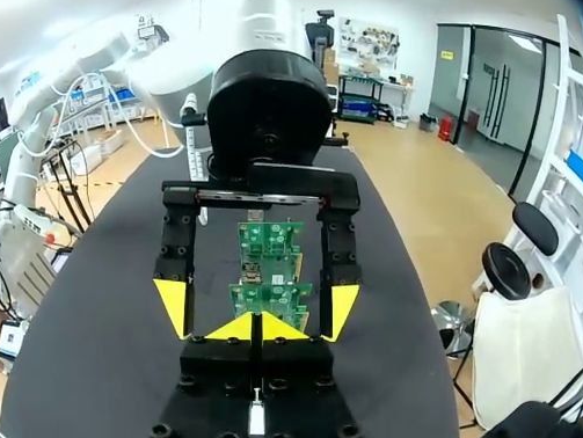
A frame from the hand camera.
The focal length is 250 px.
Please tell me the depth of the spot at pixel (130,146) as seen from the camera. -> Around 272.7 cm.
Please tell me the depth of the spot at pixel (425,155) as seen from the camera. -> Around 281.1 cm.
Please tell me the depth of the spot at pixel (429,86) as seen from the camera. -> Around 347.2 cm.
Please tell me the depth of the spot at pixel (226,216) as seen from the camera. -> Around 47.7 cm.
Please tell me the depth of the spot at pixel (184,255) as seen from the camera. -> Around 13.7 cm.
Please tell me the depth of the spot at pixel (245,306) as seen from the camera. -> Around 19.5 cm.
